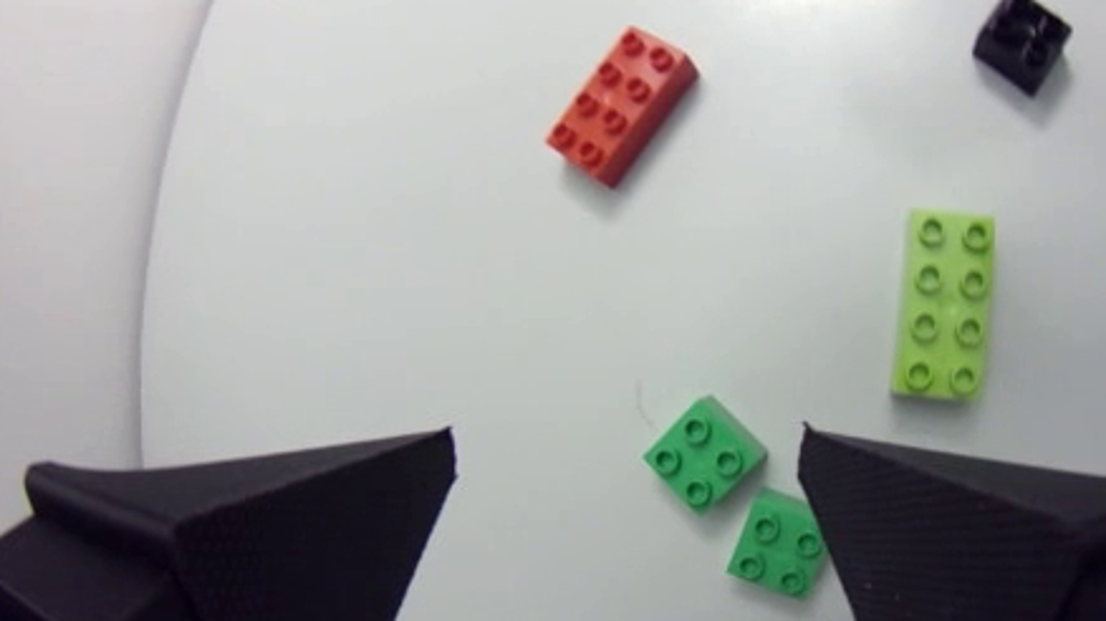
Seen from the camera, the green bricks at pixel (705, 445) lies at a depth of 197 millimetres.
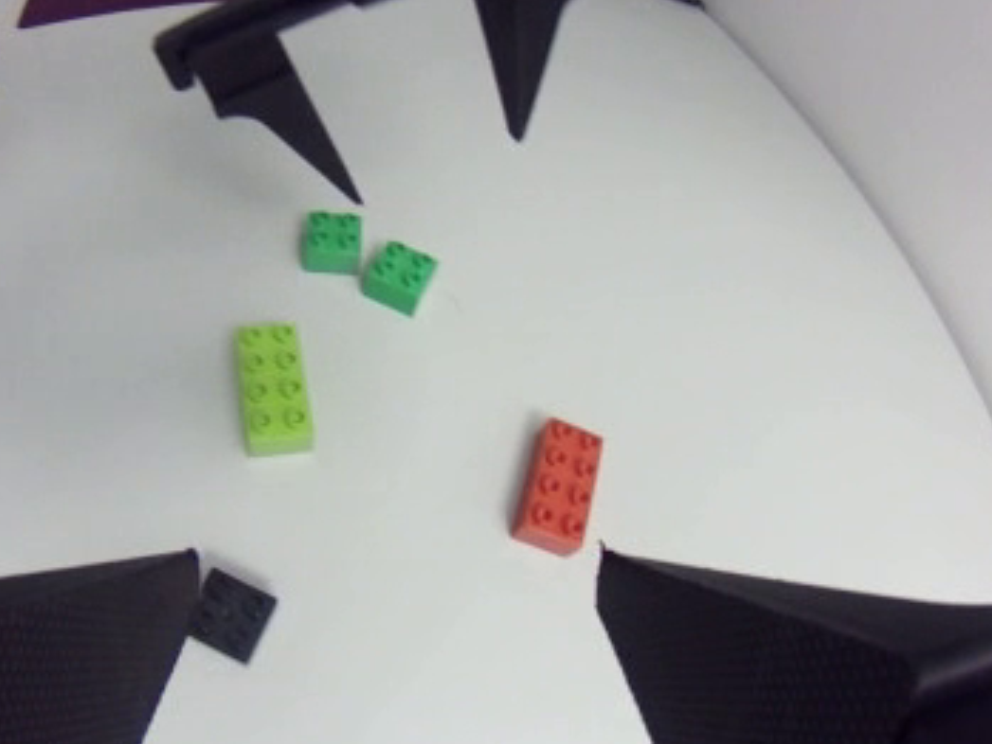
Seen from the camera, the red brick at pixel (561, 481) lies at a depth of 308 millimetres.
